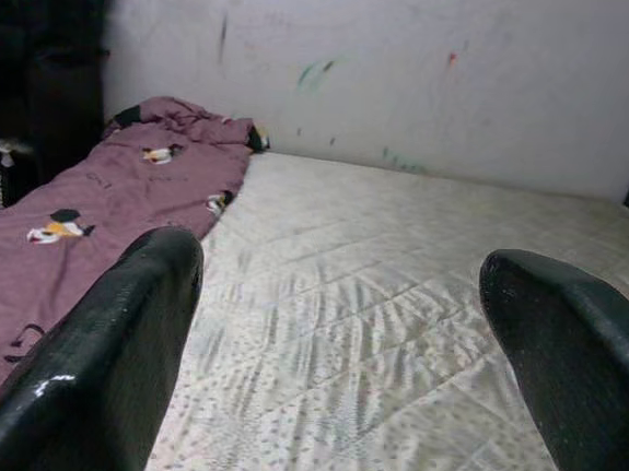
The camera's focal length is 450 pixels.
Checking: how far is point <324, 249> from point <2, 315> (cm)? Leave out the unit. 56.9
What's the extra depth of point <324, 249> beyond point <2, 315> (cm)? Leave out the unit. 33.8
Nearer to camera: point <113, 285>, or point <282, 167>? point <113, 285>
